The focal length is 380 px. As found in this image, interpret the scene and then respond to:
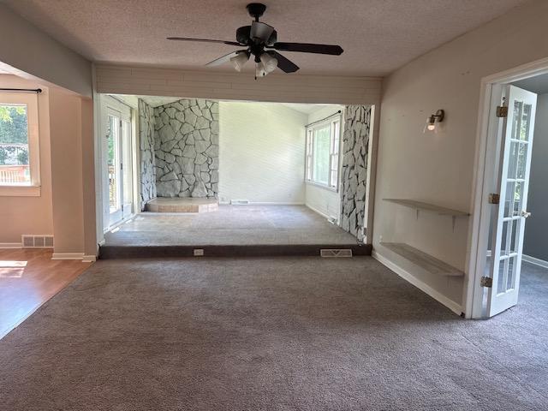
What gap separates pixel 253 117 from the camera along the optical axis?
9.37 meters

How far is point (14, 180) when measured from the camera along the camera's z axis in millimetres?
5293

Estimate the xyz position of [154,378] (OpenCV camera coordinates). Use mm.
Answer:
(-728, 1052, 2293)

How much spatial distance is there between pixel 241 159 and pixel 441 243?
21.2 feet

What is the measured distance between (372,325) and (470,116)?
1980 millimetres

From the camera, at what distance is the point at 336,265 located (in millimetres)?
4789

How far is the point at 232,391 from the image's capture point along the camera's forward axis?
85.6 inches

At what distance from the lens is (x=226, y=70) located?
480 cm

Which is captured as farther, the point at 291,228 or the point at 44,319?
the point at 291,228

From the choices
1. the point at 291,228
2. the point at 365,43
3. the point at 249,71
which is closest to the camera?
the point at 365,43

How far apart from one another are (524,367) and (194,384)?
7.02ft

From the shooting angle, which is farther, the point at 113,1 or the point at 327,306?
the point at 327,306

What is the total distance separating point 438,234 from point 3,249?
5.59 meters

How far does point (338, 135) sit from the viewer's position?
7.17m

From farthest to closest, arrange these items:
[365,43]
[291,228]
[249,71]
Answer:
1. [291,228]
2. [249,71]
3. [365,43]

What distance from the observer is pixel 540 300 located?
368 cm

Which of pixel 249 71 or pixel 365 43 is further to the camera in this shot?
pixel 249 71

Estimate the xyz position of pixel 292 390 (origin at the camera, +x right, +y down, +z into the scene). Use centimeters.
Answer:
(11, 108, 219)

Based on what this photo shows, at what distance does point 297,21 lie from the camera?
122 inches

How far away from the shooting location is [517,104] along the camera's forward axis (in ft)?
10.3

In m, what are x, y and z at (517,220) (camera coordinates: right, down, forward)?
(2.17, 0.13, 3.36)

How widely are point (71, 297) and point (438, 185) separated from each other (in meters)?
3.69

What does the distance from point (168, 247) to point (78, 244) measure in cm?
113
